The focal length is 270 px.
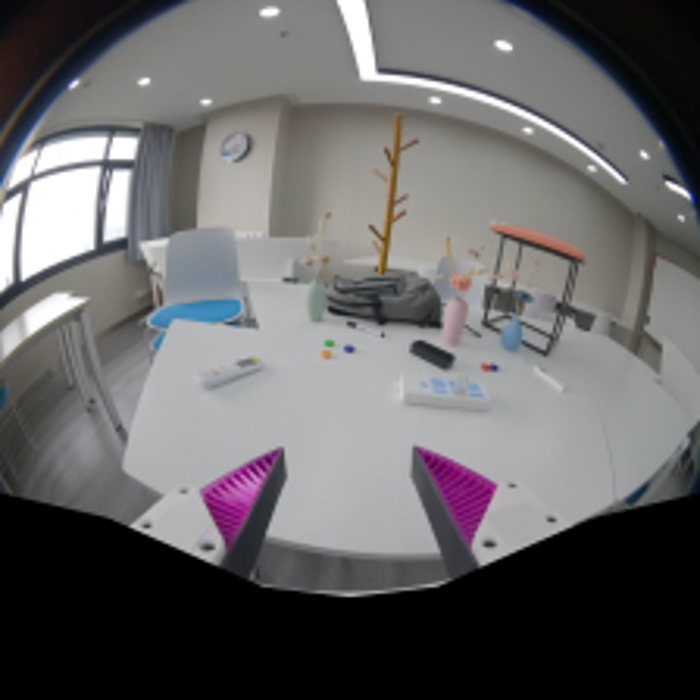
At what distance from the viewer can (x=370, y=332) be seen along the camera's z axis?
0.929 m

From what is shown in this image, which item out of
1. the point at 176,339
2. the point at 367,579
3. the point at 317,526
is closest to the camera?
the point at 317,526

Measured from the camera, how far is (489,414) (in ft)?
1.835

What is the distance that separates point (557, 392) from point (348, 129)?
3143 millimetres

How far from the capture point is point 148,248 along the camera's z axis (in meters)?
1.963

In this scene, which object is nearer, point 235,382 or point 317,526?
point 317,526

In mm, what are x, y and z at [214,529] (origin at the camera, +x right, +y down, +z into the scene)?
(-46, 61, 68)

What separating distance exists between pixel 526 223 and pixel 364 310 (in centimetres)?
287.8

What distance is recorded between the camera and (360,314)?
1.019 metres

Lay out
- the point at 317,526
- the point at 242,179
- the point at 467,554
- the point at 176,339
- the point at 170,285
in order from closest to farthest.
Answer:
the point at 467,554, the point at 317,526, the point at 176,339, the point at 170,285, the point at 242,179

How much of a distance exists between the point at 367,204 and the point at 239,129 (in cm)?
176.2

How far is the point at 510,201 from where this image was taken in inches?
95.57

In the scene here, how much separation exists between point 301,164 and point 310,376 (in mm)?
2931

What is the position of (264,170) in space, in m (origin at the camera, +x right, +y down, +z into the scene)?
(-0.894, -1.851, 2.283)

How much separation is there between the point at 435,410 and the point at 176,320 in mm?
915

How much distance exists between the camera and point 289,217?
286.2 centimetres

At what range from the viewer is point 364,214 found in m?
2.771

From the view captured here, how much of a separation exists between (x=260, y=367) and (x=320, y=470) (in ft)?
1.081

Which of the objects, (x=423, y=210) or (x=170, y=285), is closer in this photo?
(x=170, y=285)

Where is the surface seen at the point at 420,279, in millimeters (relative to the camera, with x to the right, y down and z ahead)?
(278, -276, 1042)

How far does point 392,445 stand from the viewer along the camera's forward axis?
46.1cm

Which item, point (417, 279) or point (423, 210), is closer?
point (417, 279)

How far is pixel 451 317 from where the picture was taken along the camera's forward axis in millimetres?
875
